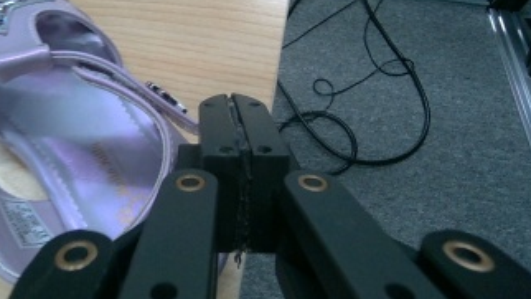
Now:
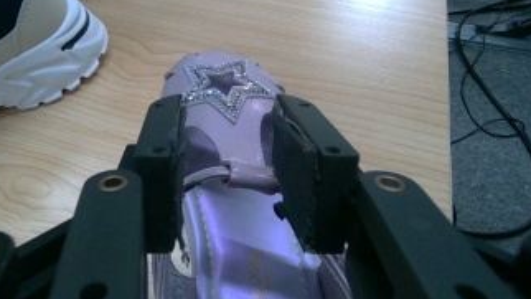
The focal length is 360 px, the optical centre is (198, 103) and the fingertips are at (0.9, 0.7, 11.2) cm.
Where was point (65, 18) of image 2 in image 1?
out of view
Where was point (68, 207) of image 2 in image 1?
out of view
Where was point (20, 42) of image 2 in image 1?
out of view
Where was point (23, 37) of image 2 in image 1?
out of view
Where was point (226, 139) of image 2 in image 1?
[1, 50]
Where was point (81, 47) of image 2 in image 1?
out of view
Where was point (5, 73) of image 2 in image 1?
out of view
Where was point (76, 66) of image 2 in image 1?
out of view
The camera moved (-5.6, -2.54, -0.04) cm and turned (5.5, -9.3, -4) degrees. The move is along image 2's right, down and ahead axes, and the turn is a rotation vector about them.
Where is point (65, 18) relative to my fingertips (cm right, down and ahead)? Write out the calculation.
Match in image 1: out of view, so can't triangulate
Estimated depth ≈ 22.9 cm
Right of the camera = (x − centre x) × depth ÷ focal length = (65 − 198) × 22.9 ÷ 360 = -8.5 cm
Down from the camera = (y − centre y) × depth ÷ focal length = (18 − 103) × 22.9 ÷ 360 = -5.4 cm
From the fingertips = (right, down, depth) − fingertips = (-8.5, -5.4, 22.9) − (0.9, 0.7, 11.2) = (-9.4, -6.1, 11.7) cm
Between the fingers? no
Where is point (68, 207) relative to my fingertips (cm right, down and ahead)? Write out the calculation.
Match in image 1: out of view, so can't triangulate
Estimated depth ≈ 18.7 cm
Right of the camera = (x − centre x) × depth ÷ focal length = (68 − 198) × 18.7 ÷ 360 = -6.8 cm
Down from the camera = (y − centre y) × depth ÷ focal length = (207 − 103) × 18.7 ÷ 360 = 5.4 cm
From the fingertips = (right, down, depth) − fingertips = (-6.8, 5.4, 18.7) − (0.9, 0.7, 11.2) = (-7.7, 4.7, 7.5) cm
Between the fingers? no
